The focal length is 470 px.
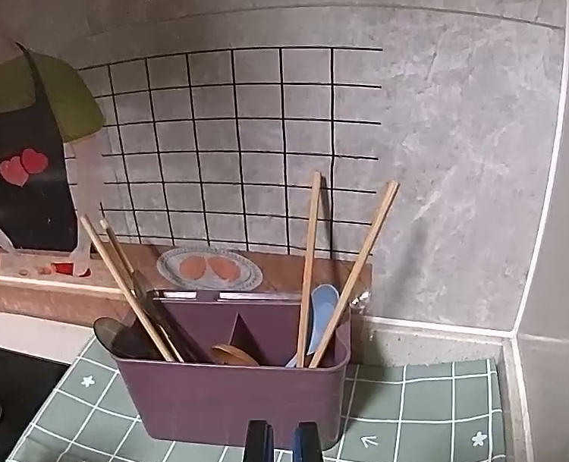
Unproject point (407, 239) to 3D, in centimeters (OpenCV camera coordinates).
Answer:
(10.8, 0.6, 40.4)

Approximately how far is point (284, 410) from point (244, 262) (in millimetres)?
160

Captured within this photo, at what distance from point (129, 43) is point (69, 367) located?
351 mm

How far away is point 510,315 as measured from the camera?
15.95 inches

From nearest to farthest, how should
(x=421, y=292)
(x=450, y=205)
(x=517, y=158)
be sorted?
(x=517, y=158) → (x=450, y=205) → (x=421, y=292)

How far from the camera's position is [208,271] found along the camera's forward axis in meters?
0.476

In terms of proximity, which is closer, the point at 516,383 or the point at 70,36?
the point at 516,383

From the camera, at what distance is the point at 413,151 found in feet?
1.205

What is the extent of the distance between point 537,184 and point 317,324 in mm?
221

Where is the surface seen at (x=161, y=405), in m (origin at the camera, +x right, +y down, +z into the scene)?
(-0.105, 0.144, 0.363)

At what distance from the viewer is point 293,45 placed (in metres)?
0.354

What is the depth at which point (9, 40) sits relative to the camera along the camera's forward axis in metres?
0.406

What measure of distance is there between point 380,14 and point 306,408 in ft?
1.020

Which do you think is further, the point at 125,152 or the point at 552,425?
the point at 125,152

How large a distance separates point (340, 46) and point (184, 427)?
1.121ft

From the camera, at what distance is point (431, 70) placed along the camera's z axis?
13.16 inches

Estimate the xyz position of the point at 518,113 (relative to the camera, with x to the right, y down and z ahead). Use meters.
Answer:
(0.182, -0.099, 0.328)

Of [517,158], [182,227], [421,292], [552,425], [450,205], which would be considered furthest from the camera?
[182,227]

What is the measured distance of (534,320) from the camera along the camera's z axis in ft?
1.178

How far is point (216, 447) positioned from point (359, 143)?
29.0 centimetres

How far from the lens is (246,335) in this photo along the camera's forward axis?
0.403 metres

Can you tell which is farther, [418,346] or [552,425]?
[418,346]

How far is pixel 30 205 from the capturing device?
500 mm
